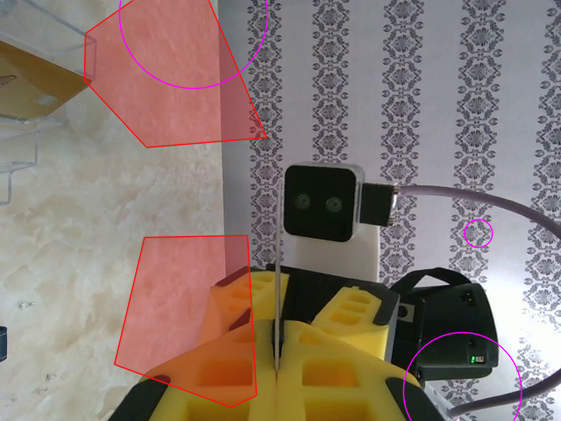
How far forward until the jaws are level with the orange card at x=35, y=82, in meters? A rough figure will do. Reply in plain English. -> The gripper's remaining advance to be level with the orange card at x=35, y=82 is 0.12 m.
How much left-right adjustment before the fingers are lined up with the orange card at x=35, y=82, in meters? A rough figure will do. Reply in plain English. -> The lateral shift required before the jaws line up with the orange card at x=35, y=82 is 0.12 m to the left.
